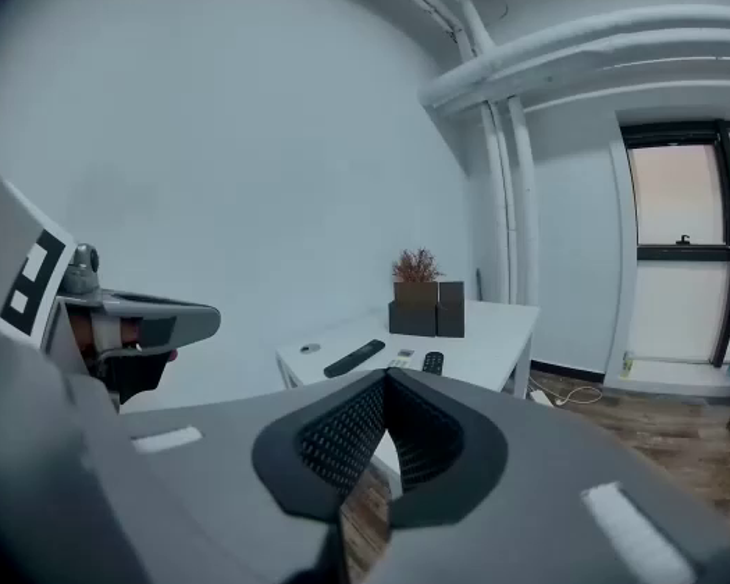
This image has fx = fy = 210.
How long would a straight line from the point at <534, 373> to the point at <472, 259> be in cm? 106.3
What's the depth to the point at <534, 373> in cm? 131.7
how far apart the point at <408, 180> and the point at <335, 346>
Use cm. 90.4
How far is the point at <257, 260> to the point at <435, 260> in cm? 96.5
From where the camera stands, is the point at <408, 180> or the point at <257, 260> closer? point at <257, 260>
